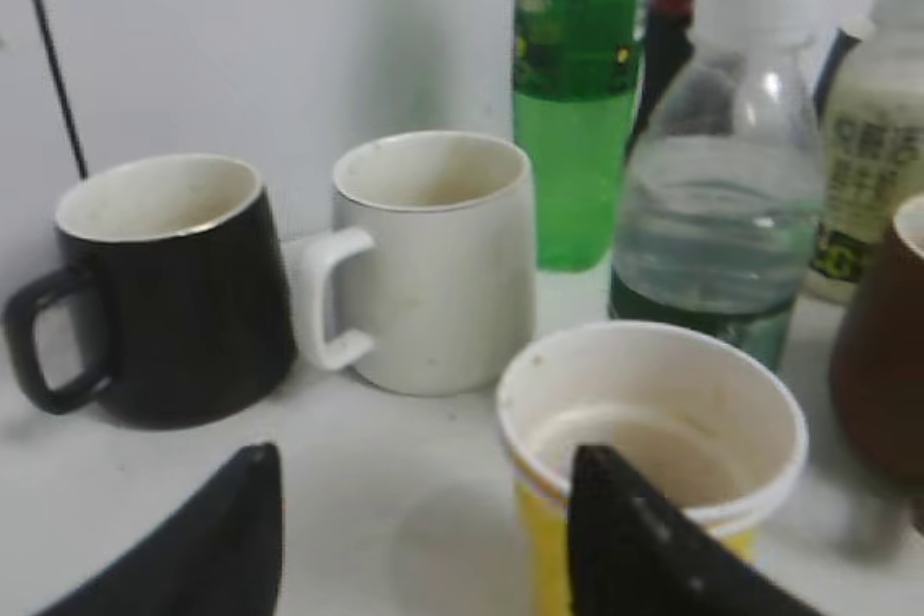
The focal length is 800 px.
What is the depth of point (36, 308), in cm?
28.0
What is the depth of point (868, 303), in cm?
27.2
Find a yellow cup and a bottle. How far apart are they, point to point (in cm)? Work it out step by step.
Yellow cup: pixel (709, 425), depth ≈ 21.5 cm
Bottle: pixel (720, 209), depth ≈ 23.1 cm
Offset across the image ≈ 6.0 cm
Depth offset = 23.1 - 21.5 = 1.6 cm
Distance = sqrt(offset across the image^2 + depth offset^2) = sqrt(6.0^2 + 1.6^2) = 6.2 cm
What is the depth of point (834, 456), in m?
0.29
